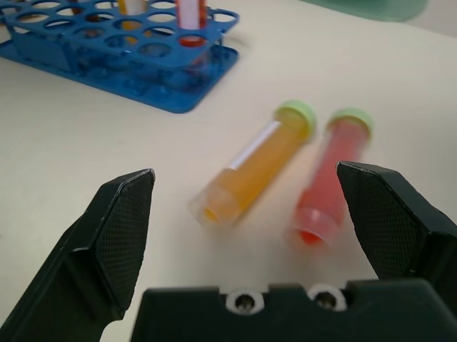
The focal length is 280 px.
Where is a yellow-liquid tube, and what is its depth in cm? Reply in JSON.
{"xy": [223, 202], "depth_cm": 17.2}
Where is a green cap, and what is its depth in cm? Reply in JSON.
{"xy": [355, 114], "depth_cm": 22.1}
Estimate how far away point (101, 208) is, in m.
0.07
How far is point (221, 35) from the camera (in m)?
0.27
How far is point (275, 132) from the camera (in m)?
0.21
